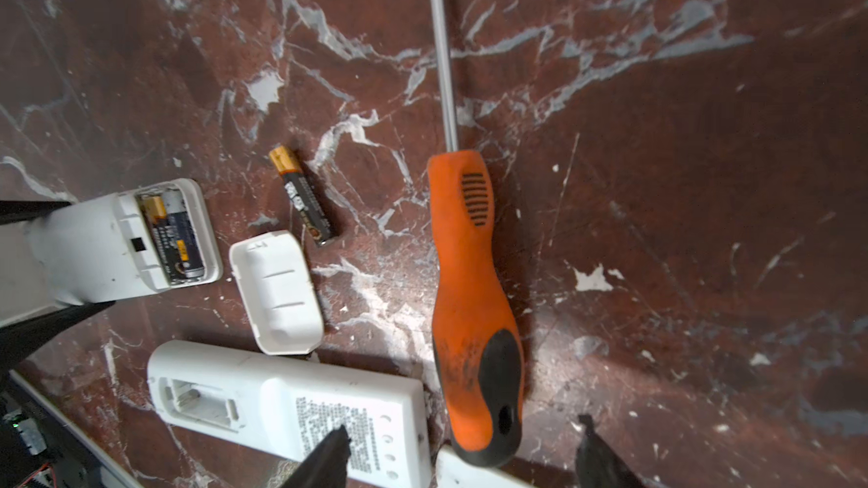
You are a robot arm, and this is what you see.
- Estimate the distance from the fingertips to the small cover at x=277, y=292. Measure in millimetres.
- About 124 mm.
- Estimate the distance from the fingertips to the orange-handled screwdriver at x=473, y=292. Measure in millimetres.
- About 42 mm.
